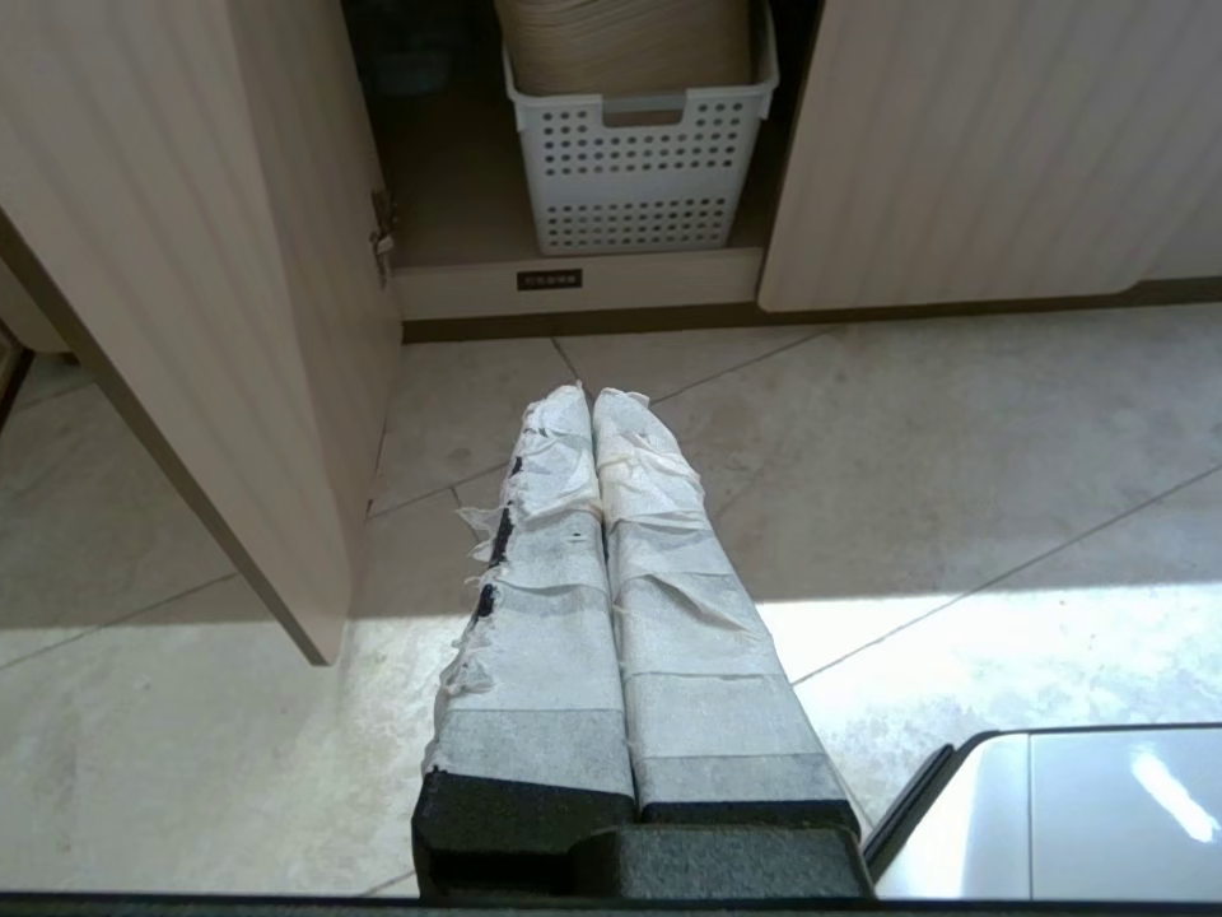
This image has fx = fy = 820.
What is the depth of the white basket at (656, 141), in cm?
80.6
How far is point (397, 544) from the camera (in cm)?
83.9
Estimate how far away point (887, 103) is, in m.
0.705
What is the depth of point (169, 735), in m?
0.744
